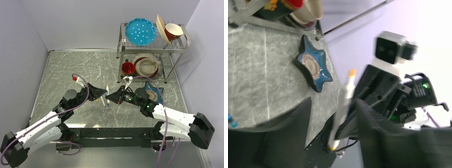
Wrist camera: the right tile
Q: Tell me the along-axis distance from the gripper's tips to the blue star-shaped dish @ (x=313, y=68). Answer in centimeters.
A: 32.1
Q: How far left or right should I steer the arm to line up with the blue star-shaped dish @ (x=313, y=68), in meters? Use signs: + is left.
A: 0.102
